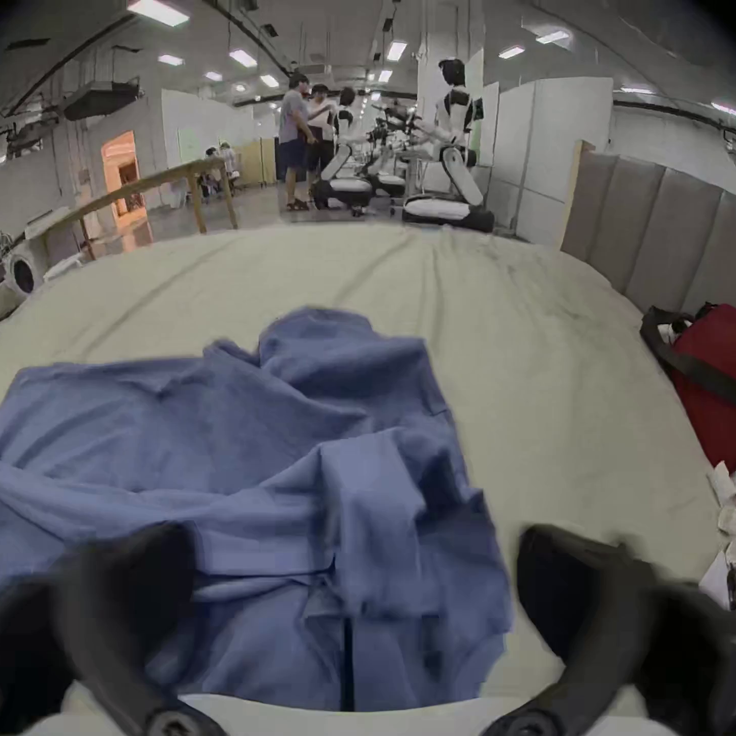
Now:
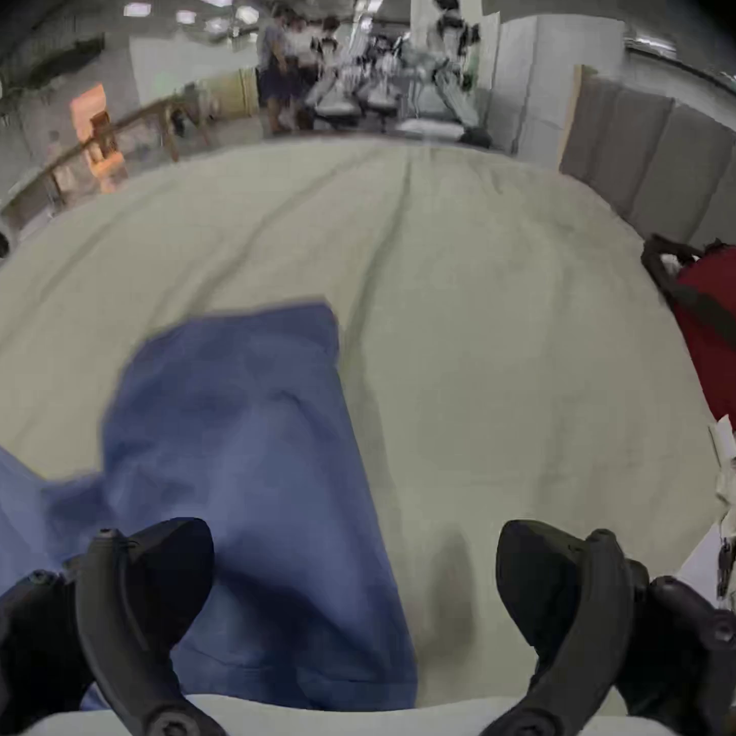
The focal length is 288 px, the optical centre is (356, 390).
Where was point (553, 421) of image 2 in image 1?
[576, 486]
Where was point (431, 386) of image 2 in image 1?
[485, 465]
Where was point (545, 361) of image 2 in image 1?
[567, 439]
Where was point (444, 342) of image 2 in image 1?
[491, 429]
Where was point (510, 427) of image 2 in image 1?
[545, 493]
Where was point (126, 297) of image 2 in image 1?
hidden
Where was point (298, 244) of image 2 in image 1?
hidden
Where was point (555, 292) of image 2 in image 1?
[570, 378]
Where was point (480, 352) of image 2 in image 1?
[518, 436]
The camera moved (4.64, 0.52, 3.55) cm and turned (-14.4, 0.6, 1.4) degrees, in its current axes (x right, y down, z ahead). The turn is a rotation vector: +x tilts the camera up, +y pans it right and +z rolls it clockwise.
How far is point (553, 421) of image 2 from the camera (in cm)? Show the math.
In image 1: (576, 486)
Lens distortion: too large to triangulate
Depth by eye ≈ 14.3 cm
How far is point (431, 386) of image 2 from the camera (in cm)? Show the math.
In image 1: (485, 465)
Lens distortion: too large to triangulate
Depth by eye ≈ 15.4 cm
